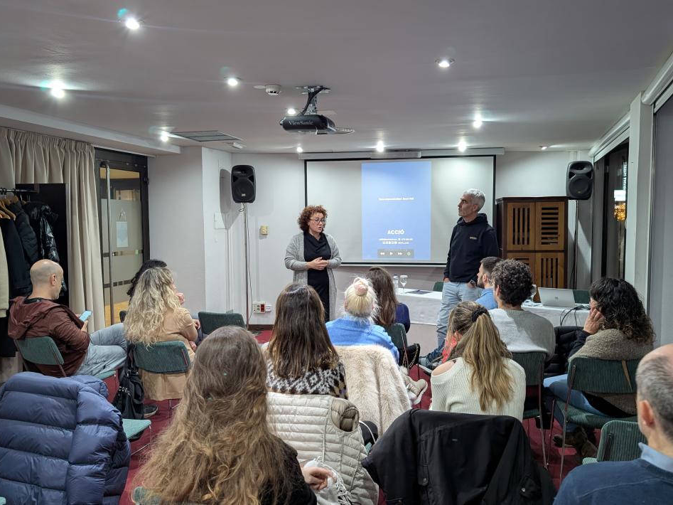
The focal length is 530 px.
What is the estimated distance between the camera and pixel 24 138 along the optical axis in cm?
519

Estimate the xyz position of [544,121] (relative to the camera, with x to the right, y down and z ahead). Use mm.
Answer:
(2068, -1299, 5296)

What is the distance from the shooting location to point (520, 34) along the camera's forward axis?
8.90 feet

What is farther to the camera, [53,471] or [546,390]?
[546,390]

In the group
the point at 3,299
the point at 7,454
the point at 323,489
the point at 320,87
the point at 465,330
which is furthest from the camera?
the point at 3,299

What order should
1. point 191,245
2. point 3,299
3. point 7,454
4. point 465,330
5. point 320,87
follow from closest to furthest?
point 7,454 < point 465,330 < point 320,87 < point 3,299 < point 191,245

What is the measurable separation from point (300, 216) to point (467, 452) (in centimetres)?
398

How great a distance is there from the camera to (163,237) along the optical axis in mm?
7439

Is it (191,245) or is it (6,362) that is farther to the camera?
(191,245)

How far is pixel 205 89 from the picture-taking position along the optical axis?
3842 mm

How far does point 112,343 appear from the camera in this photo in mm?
4308

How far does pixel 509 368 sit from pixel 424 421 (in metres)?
0.56

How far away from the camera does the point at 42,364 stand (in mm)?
3455

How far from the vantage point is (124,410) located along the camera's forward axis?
140 inches

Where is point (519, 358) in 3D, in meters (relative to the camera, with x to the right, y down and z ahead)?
(0.98, 0.56, 2.83)

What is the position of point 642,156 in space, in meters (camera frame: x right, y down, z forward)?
(2.30, -0.72, 3.99)

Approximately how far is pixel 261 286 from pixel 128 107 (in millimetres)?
4032

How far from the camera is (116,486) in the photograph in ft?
6.19

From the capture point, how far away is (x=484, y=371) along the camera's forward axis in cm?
219

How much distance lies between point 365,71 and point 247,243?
197 inches

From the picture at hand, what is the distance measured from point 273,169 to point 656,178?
5.33 metres

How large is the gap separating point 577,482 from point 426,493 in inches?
33.6

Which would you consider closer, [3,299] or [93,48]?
[93,48]
